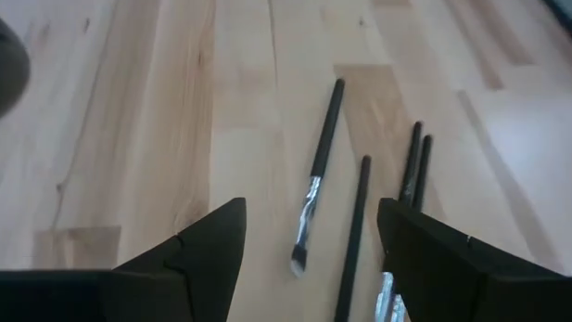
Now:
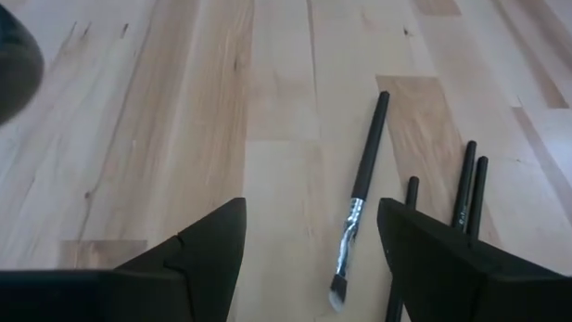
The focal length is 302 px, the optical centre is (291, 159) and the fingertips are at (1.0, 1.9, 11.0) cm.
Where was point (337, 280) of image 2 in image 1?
[297, 250]
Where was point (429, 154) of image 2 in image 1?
[381, 135]
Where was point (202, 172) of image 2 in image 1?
[170, 160]
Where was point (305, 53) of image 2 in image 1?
[266, 46]
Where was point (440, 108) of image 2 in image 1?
[392, 93]
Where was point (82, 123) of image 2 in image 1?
[50, 118]
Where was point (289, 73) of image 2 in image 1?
[251, 66]
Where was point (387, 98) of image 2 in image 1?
[342, 85]
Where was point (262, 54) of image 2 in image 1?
[225, 48]
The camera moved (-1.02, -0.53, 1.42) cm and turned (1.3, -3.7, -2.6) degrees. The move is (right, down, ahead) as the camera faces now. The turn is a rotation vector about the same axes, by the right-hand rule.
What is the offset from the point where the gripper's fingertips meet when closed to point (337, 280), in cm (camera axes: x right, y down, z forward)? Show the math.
Same point in image 1: (297, 250)
Lens distortion: small
Corrected for the turn = (297, 250) rotated by (-1.3, 3.7, 2.6) degrees = (312, 258)
Shift in x = 312 - 337 = -25 px
Pixels from centre = 312 - 291 = 21 px
Depth = (focal length * move right - pixels from centre * move ahead) / shift = (302 * (-1.02) - 21 * 1.42) / (-25) = (-308.04 - 29.82) / (-25) = -337.86 / (-25) = 13.5 cm
Right of the camera = (x - centre x) * depth / focal length = (337 - 291) * 13.5 / 302 = 2.1 cm
Down from the camera = (y - centre y) * depth / focal length = (280 - 159) * 13.5 / 302 = 5.4 cm
Offset = (right, down, depth) - fingertips = (2.1, 5.4, 13.5) - (1.0, 1.9, 11.0) = (1.1, 3.5, 2.5) cm
Between the fingers? no
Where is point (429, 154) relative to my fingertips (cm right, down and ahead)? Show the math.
Same point in image 1: (381, 135)
Lens distortion: small
Corrected for the turn = (381, 135) rotated by (-1.3, 3.7, 2.6) degrees = (403, 146)
Shift in x = 403 - 429 = -26 px
Pixels from centre = 403 - 291 = 112 px
Depth = (focal length * move right - pixels from centre * move ahead) / shift = (302 * (-1.02) - 112 * 1.42) / (-26) = (-308.04 - 159.04) / (-26) = -467.08 / (-26) = 18.0 cm
Right of the camera = (x - centre x) * depth / focal length = (429 - 291) * 18.0 / 302 = 8.2 cm
Down from the camera = (y - centre y) * depth / focal length = (154 - 159) * 18.0 / 302 = -0.3 cm
Offset = (right, down, depth) - fingertips = (8.2, -0.3, 18.0) - (1.0, 1.9, 11.0) = (7.2, -2.2, 7.0) cm
Between the fingers? no
